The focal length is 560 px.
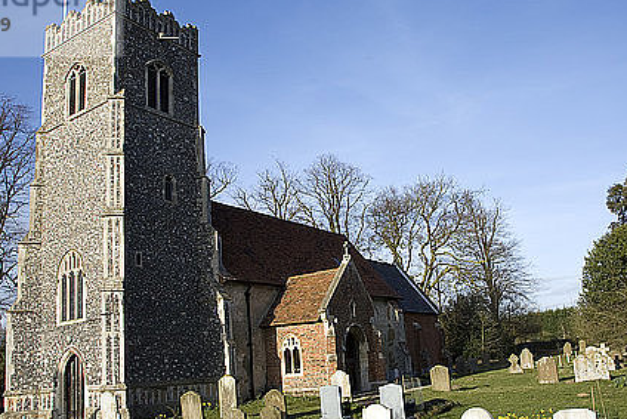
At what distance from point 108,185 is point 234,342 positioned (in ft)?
23.4

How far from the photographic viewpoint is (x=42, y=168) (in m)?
22.7

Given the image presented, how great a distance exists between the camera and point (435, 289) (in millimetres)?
41508

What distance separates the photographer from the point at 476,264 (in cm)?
4139

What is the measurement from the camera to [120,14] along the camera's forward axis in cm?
2146

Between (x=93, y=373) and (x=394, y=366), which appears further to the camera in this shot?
(x=394, y=366)

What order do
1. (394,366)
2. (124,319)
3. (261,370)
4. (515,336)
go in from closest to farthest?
(124,319), (261,370), (394,366), (515,336)

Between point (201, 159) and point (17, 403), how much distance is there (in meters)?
11.1

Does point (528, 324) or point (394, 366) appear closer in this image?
point (394, 366)

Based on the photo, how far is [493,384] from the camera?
22751 millimetres

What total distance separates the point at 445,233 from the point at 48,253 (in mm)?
29030

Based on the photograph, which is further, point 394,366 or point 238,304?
point 394,366

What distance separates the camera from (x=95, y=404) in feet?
58.3

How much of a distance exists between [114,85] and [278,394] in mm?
12632

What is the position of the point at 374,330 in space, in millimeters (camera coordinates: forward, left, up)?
(23197, -2578, -5095)

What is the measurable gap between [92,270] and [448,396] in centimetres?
1298

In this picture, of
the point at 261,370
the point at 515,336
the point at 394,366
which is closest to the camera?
the point at 261,370

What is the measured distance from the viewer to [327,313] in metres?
20.9

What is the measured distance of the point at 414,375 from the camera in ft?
98.2

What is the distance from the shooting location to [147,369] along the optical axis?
1835cm

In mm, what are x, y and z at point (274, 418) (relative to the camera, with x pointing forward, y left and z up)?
(12278, 868, -4633)

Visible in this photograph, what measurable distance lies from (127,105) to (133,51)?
2382 mm

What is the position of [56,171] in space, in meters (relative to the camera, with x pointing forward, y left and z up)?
(22.07, 9.72, 1.42)
